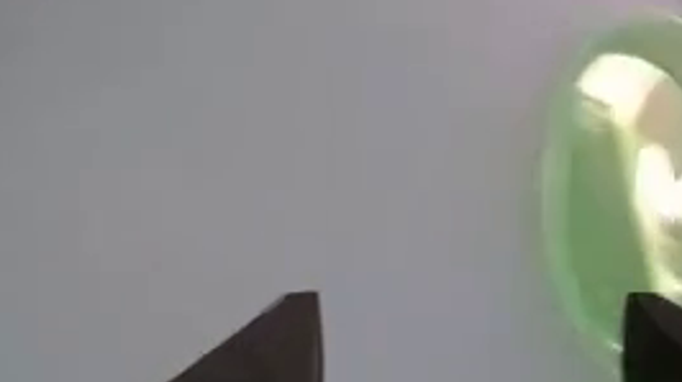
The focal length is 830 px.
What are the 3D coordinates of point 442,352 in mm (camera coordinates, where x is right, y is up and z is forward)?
(33, -52, 264)

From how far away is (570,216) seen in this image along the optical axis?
11.93 inches

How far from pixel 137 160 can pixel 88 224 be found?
2.0cm

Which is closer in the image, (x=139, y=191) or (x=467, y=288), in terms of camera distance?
(x=139, y=191)

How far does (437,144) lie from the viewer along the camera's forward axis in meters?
0.269

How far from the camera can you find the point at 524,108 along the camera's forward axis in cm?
29.3

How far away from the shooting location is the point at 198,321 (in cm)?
21.9

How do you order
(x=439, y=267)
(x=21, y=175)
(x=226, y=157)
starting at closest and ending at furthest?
(x=21, y=175) → (x=226, y=157) → (x=439, y=267)

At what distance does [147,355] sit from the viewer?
21.1 cm

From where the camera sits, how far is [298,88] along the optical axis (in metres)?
0.242

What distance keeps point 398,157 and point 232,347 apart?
179 mm

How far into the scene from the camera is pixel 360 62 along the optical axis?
0.254m

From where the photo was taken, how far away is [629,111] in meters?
0.328

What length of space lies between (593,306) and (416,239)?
8.9cm

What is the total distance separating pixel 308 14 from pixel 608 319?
0.164m

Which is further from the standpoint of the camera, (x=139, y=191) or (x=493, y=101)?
(x=493, y=101)

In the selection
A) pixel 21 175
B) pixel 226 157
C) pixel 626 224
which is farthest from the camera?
pixel 626 224

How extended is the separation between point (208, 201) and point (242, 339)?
138mm

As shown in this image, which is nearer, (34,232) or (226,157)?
(34,232)

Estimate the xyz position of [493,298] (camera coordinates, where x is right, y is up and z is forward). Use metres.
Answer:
(0.052, -0.037, 0.278)

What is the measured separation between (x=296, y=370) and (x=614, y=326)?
0.838 feet

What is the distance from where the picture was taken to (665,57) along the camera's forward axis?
1.129 feet

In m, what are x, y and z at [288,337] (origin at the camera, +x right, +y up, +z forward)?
(-0.005, -0.015, 0.088)
